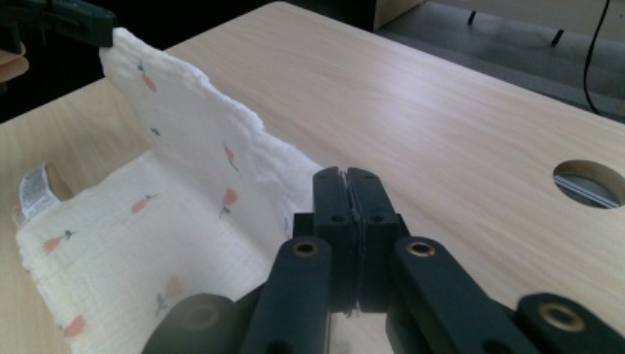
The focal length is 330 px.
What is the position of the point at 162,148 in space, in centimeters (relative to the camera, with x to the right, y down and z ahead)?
(-14.4, -2.7, 31.7)

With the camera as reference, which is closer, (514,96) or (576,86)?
(514,96)

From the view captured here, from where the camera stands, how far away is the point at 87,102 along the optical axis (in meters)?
0.45

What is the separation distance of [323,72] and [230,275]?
0.28 m

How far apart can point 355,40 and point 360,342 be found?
38.7 cm

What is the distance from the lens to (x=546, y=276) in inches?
8.35

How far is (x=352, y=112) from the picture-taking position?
0.35 m

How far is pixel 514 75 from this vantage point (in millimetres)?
1358

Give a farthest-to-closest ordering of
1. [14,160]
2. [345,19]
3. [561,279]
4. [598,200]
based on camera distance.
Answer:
[345,19], [14,160], [598,200], [561,279]

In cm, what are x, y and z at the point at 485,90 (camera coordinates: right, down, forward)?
(18.1, -9.0, 34.4)

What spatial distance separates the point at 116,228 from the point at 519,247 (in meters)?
0.32

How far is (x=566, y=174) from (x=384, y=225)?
0.905 feet

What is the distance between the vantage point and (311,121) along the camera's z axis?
353 millimetres

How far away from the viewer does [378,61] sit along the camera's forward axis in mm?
411

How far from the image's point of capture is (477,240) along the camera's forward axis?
236 millimetres

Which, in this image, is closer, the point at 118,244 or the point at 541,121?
the point at 118,244

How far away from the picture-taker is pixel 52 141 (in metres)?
0.40

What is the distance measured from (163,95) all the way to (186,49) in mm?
318

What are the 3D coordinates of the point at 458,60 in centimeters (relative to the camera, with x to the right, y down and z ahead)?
(66.1, -52.9, 149.2)

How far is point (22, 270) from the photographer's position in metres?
0.28

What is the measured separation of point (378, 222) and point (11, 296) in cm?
32.4

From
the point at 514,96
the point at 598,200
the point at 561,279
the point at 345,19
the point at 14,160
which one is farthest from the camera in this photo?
the point at 345,19

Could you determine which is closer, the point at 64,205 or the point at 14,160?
the point at 64,205
